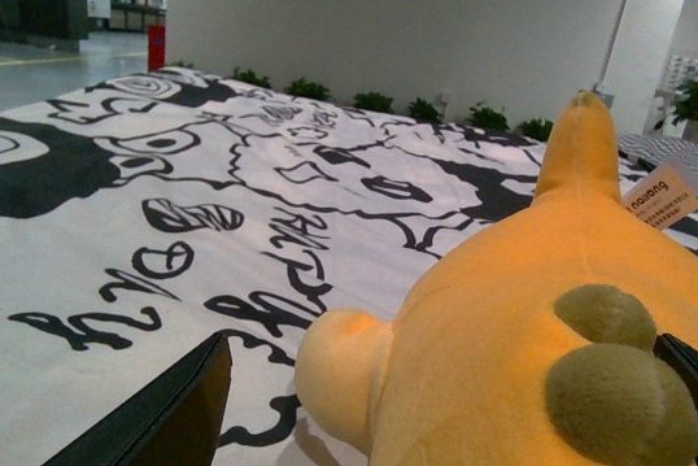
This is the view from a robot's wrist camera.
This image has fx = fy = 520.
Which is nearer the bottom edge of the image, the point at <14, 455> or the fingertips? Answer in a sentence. The point at <14, 455> is nearer the bottom of the image than the fingertips.
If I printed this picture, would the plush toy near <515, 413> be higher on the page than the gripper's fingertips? No.
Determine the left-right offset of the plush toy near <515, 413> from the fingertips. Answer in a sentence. The side-to-side move that centers the gripper on the plush toy near <515, 413> is 1.1cm to the right.
